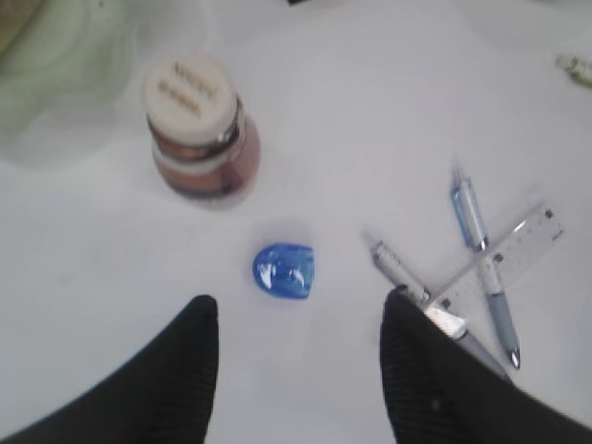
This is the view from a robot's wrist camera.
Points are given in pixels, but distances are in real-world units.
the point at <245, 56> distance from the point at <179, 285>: 16.5 cm
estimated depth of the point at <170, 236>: 31.6 cm
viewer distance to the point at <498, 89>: 35.0 cm
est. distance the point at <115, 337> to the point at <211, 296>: 6.5 cm
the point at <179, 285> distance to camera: 31.4 cm
